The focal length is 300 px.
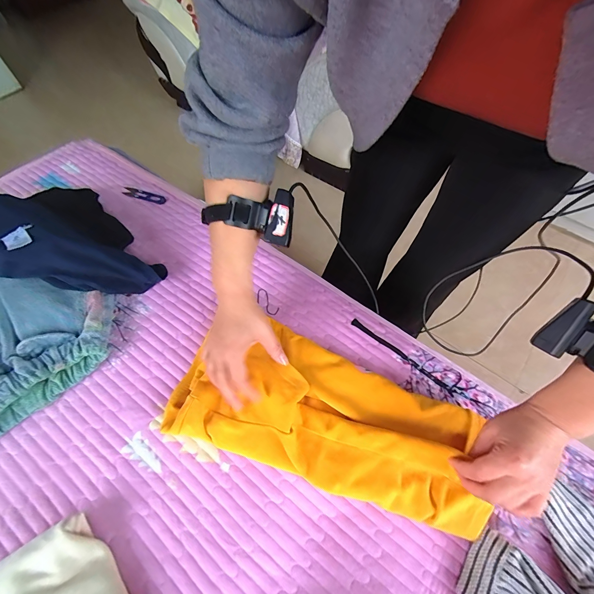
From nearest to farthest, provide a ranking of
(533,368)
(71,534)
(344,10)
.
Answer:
(344,10) < (71,534) < (533,368)

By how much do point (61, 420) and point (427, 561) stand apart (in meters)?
0.523

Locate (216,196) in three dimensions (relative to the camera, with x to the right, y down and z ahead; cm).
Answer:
(-9.3, -11.6, 35.1)

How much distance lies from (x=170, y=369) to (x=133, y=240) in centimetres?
27.2

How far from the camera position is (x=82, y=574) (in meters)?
0.337

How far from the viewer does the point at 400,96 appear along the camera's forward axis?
259 mm

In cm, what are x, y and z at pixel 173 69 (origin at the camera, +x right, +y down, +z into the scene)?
(-69.4, -127.7, 170.7)

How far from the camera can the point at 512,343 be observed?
105.3cm

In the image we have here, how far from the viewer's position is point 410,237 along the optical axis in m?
0.662

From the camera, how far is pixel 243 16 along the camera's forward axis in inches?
8.83

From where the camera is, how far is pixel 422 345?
1.686 ft

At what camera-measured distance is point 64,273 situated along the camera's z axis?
44.3 centimetres

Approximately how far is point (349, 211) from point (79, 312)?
0.531m

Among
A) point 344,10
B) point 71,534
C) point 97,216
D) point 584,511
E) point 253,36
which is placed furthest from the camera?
point 97,216

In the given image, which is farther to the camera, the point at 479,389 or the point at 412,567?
the point at 479,389

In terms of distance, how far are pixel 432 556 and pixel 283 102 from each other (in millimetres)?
547

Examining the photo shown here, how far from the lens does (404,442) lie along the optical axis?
0.395m

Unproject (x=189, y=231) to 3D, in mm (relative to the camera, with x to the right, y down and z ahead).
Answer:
(-211, -127, 595)

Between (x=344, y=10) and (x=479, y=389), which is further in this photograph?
(x=479, y=389)

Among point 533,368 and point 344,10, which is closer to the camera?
point 344,10

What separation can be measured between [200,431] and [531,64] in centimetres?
48.1

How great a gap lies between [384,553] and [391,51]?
51.9cm

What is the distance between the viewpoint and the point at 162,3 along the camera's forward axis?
1327mm
